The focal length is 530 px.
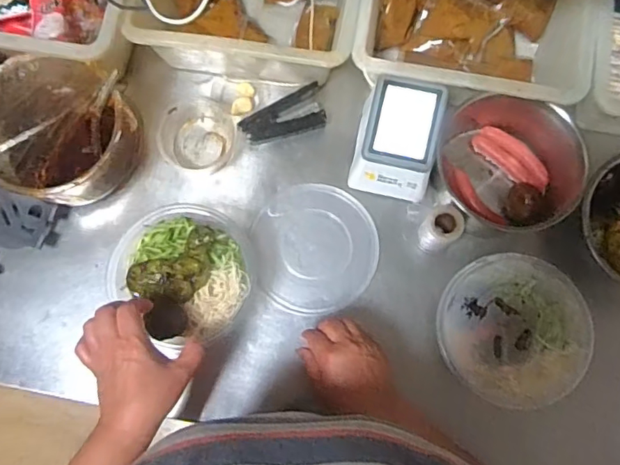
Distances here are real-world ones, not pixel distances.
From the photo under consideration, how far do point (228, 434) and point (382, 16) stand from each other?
22.39 inches

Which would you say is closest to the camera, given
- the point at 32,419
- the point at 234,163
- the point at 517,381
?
the point at 517,381

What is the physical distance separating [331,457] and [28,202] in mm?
504

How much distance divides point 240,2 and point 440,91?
0.328 m

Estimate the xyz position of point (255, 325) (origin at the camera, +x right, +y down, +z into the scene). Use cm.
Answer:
(-6.9, 11.7, 66.4)

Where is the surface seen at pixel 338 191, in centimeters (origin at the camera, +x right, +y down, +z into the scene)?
(3.8, -5.5, 70.6)

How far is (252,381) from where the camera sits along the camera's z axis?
2.144ft

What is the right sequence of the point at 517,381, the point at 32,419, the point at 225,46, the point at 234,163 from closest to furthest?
the point at 517,381 → the point at 225,46 → the point at 234,163 → the point at 32,419

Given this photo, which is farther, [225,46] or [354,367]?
[225,46]

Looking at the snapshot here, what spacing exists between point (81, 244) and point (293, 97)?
0.344m

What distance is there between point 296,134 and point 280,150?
0.030 meters

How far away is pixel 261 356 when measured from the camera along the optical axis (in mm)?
660

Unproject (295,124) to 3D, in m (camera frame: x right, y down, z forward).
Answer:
(-0.019, -0.145, 0.703)

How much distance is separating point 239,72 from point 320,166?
16.7 cm

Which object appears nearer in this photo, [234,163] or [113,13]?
[113,13]

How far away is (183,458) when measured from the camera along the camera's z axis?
0.371 meters

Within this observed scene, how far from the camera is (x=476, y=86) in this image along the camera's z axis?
2.067 feet

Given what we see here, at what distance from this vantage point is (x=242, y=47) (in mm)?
646

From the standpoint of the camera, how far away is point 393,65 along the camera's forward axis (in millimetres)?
634

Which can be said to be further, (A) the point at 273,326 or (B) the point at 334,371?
(A) the point at 273,326

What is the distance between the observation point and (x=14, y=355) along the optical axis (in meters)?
0.664

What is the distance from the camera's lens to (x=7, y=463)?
56.22 inches

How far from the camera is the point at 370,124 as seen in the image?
0.647 m
